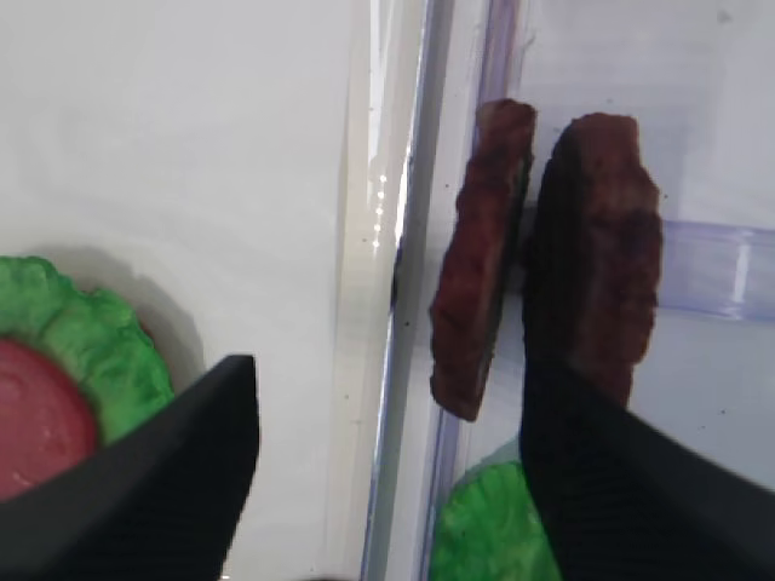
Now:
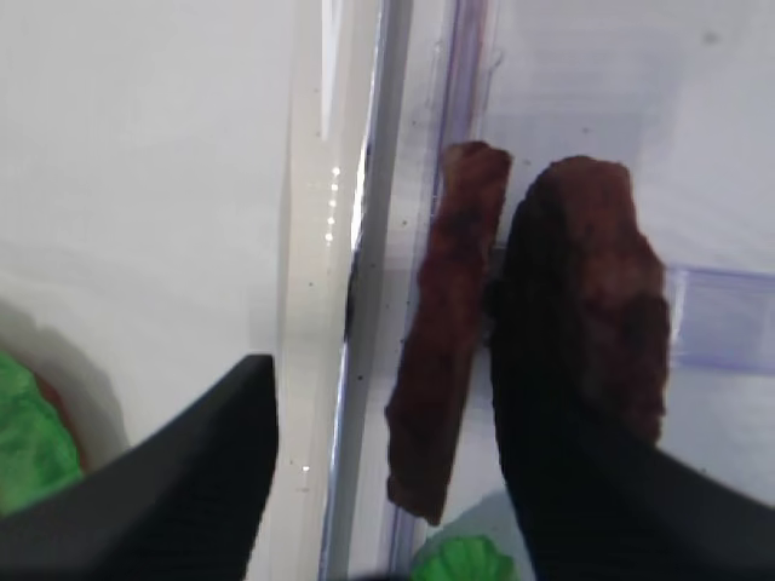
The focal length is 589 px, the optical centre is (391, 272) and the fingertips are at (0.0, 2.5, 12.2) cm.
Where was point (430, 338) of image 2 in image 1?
[465, 244]
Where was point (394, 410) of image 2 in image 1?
[436, 306]
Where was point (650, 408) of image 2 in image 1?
[646, 300]
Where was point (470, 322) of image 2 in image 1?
[497, 232]
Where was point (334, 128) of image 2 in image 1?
[386, 103]
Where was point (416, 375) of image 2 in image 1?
[454, 276]
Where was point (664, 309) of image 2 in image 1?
[657, 222]
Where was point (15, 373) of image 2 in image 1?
[119, 309]
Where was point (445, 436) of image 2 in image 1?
[478, 325]
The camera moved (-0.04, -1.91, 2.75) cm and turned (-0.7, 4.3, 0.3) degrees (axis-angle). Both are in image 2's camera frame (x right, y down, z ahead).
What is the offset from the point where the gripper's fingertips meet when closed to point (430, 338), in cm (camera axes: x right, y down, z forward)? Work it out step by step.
Same point in image 1: (465, 244)
Lens distortion: small
Without the rotation = (465, 244) rotated by (0.7, -4.3, -0.3) degrees = (420, 237)
Disparity in y = 237 - 338 = -101 px
Pixels from centre = 237 - 272 = -35 px
Depth = (focal length * move down - pixels from centre * move ahead) / disparity = (589 * (-1.91) - (-35) * 2.75) / (-101) = (-1124.99 - (-96.25)) / (-101) = -1028.74 / (-101) = 10.2 cm
Right of the camera = (x - centre x) * depth / focal length = (430 - 391) * 10.2 / 589 = 0.7 cm
Down from the camera = (y - centre y) * depth / focal length = (338 - 272) * 10.2 / 589 = 1.1 cm
Offset = (right, down, depth) - fingertips = (0.7, 1.1, 10.2) - (0.0, 2.5, 12.2) = (0.7, -1.4, -2.0) cm
Between the fingers? no
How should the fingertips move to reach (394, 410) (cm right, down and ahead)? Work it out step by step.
Same point in image 1: (436, 306)
Lens distortion: small
Without the rotation = (436, 306) rotated by (0.7, -4.3, -0.3) degrees = (392, 299)
Disparity in y = 299 - 410 = -111 px
Pixels from centre = 299 - 272 = 27 px
Depth = (focal length * move down - pixels from centre * move ahead) / disparity = (589 * (-1.91) - 27 * 2.75) / (-111) = (-1124.99 - 74.25) / (-111) = -1199.24 / (-111) = 10.8 cm
Right of the camera = (x - centre x) * depth / focal length = (394 - 391) * 10.8 / 589 = 0.1 cm
Down from the camera = (y - centre y) * depth / focal length = (410 - 272) * 10.8 / 589 = 2.5 cm
Offset = (right, down, depth) - fingertips = (0.1, 2.5, 10.8) - (0.0, 2.5, 12.2) = (0.1, 0.0, -1.4) cm
Between the fingers? yes
